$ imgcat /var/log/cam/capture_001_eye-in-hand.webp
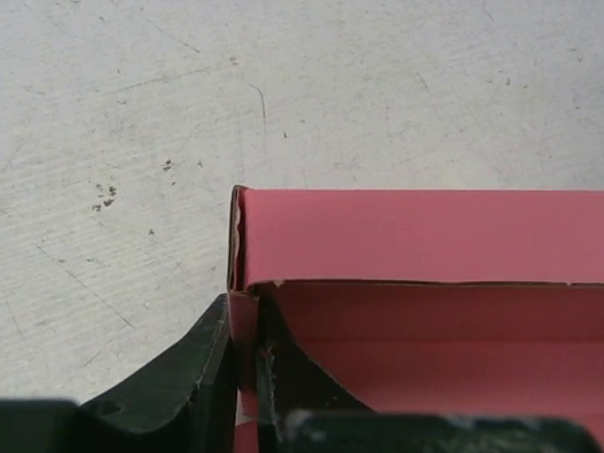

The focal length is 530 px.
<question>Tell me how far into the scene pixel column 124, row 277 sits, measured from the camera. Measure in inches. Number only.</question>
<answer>6.9</answer>
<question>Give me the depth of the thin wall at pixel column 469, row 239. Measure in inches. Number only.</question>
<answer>3.9</answer>
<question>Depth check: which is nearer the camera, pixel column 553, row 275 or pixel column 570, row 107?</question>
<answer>pixel column 553, row 275</answer>
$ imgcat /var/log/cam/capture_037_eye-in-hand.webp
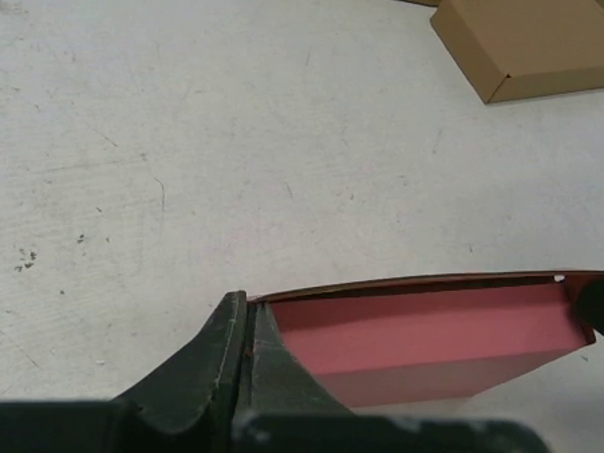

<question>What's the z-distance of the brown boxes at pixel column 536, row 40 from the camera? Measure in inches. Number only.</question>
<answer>14.8</answer>
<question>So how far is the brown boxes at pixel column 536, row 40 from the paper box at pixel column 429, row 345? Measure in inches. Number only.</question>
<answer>11.4</answer>
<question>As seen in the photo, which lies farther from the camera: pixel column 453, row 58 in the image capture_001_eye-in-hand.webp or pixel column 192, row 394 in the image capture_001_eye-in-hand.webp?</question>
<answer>pixel column 453, row 58 in the image capture_001_eye-in-hand.webp</answer>
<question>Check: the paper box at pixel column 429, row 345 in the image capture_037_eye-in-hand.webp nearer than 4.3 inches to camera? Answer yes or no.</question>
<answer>no</answer>
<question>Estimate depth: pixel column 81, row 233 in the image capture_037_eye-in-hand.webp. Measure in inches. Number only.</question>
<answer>9.5</answer>
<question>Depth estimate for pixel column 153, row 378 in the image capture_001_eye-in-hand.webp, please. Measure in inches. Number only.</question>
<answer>3.3</answer>
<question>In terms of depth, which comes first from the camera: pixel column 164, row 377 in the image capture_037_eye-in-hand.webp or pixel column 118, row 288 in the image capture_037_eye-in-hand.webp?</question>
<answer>pixel column 164, row 377 in the image capture_037_eye-in-hand.webp</answer>
